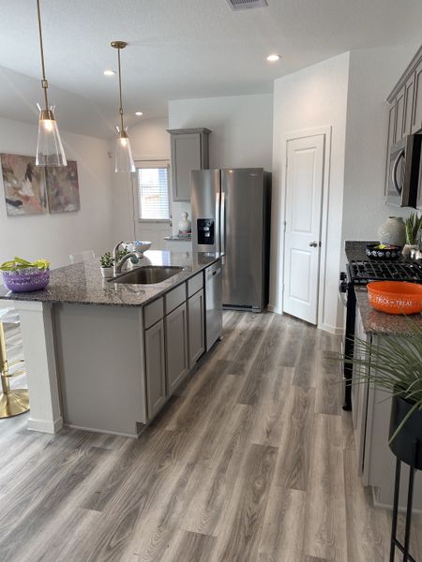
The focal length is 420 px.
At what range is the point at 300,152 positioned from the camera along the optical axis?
15.7 ft

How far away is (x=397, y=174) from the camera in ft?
9.93

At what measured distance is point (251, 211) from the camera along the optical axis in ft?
17.1

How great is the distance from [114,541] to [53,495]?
488mm

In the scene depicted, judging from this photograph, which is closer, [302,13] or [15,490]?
[15,490]

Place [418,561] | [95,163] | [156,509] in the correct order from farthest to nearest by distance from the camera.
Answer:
[95,163]
[156,509]
[418,561]

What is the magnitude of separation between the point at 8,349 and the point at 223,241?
9.13ft

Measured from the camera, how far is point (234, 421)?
2879mm

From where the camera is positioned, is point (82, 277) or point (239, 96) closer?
point (82, 277)

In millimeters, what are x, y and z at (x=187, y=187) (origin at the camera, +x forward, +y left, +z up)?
(5938, 340, 1327)

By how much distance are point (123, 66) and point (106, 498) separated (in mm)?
3996

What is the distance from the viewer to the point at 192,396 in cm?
323

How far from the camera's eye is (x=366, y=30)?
138 inches

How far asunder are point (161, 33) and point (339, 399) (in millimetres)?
3271

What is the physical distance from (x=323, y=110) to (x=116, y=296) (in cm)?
320

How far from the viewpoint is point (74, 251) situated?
689 cm

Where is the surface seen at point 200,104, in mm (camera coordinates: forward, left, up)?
(5906, 153, 2501)

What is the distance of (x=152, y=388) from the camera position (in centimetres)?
269

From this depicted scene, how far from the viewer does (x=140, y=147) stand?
7434 mm

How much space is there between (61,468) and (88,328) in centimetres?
81

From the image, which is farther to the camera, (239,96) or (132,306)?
(239,96)

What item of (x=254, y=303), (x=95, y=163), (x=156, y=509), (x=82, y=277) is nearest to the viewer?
(x=156, y=509)

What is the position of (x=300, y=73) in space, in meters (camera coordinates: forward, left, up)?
(4.66, -1.00, 2.32)
